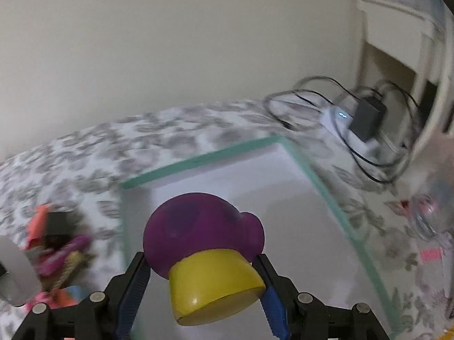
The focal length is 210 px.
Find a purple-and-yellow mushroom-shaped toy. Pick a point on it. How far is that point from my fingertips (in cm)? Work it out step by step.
Where the fingertips would meet: pixel (200, 258), depth: about 12.9 cm
Purple-and-yellow mushroom-shaped toy: pixel (199, 243), depth: about 9.1 cm
Ahead = object depth - fingertip depth = 9.1 - 12.9 = -3.8 cm
Right of the fingertips: about -0.1 cm
Down from the fingertips: about -1.8 cm
Distance = sqrt(ahead^2 + right^2 + down^2) = sqrt((-3.8)^2 + (-0.1)^2 + (-1.8)^2) = 4.2 cm
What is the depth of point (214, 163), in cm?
28.1
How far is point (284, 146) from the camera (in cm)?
27.3
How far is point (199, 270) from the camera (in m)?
0.082
